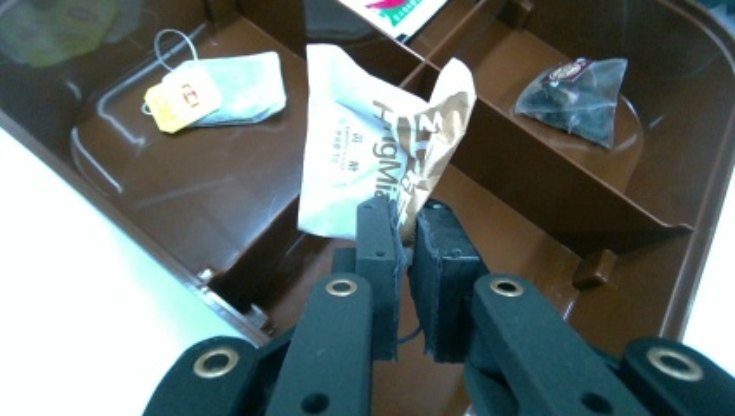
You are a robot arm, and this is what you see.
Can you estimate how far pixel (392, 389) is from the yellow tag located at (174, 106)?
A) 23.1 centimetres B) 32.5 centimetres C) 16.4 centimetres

C

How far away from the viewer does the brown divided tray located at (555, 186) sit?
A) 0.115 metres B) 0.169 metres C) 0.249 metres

B

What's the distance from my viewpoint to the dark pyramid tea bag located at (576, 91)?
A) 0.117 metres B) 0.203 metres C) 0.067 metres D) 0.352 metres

B

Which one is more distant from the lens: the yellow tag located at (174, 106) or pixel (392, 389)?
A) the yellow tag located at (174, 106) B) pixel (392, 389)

A

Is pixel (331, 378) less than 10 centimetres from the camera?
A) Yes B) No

A

